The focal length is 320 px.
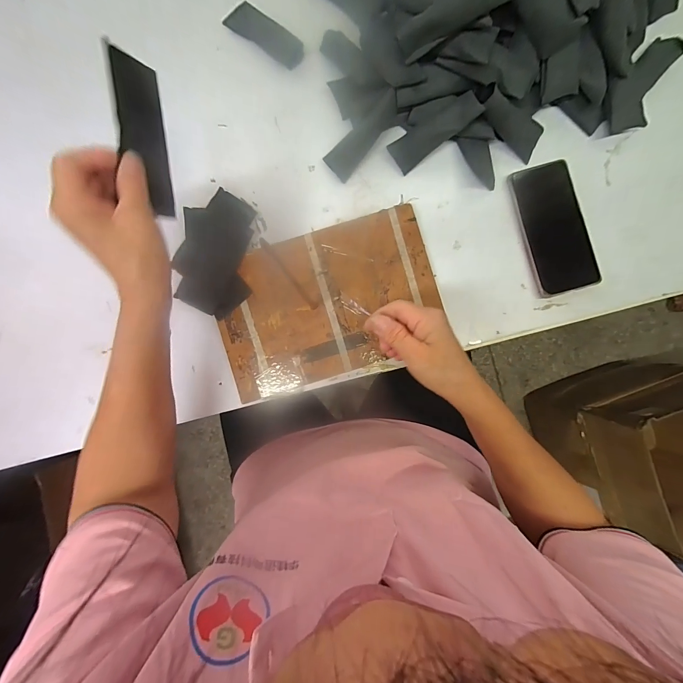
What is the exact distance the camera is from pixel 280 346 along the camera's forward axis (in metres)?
0.400

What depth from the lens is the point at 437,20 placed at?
0.305 metres

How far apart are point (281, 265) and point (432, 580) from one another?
0.342 meters

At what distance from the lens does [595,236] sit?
1.333 feet

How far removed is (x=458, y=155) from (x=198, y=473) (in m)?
1.269

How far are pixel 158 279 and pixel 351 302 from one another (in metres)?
0.210

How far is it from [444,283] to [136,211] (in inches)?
13.26

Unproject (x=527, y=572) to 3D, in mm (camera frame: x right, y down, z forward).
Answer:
(122, 151, 209)

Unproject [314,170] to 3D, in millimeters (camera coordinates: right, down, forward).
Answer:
(-35, -220, 413)

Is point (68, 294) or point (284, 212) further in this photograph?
point (68, 294)

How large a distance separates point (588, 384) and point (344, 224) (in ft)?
3.600

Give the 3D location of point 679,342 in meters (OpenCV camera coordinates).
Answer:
(1.298, 0.003, 1.230)

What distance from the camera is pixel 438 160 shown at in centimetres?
40.7

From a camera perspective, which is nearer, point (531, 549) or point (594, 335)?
point (531, 549)

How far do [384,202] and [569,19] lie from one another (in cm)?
23.7

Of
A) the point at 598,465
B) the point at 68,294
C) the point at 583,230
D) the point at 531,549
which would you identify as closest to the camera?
the point at 531,549

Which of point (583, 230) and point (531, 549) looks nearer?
point (531, 549)

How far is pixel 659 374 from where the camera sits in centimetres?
94.5

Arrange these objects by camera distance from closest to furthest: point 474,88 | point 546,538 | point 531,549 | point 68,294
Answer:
1. point 531,549
2. point 546,538
3. point 474,88
4. point 68,294

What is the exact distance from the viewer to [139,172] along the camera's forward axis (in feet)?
0.852

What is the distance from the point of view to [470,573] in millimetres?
214

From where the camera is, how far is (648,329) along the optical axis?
1.183m

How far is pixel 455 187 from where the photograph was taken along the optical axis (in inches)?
16.17
